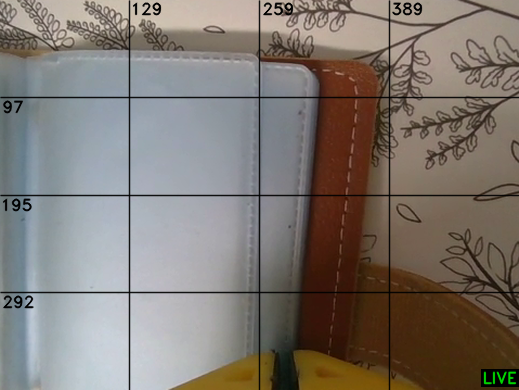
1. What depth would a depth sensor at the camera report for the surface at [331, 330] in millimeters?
The depth is 89 mm.
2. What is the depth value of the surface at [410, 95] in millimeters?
Maybe 85 mm.
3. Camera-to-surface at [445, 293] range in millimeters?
84 mm or so.
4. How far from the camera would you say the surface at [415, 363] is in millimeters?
I'd estimate 86 mm.
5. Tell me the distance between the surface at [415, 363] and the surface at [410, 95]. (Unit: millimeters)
About 56 mm apart.
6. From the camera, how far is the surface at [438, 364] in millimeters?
Roughly 84 mm from the viewpoint.
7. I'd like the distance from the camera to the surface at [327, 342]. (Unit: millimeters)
The surface at [327, 342] sits about 89 mm away.
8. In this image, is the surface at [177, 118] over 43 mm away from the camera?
yes
